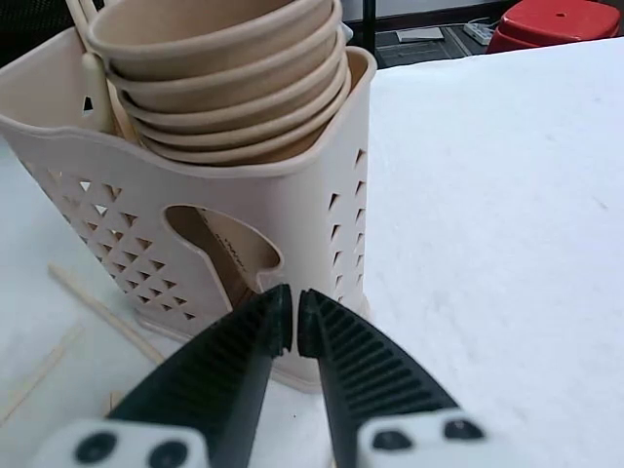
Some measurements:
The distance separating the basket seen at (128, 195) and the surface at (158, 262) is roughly 51 millimeters.
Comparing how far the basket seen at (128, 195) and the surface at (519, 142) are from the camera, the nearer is the basket seen at (128, 195).
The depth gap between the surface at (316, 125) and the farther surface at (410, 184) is 213 millimeters.
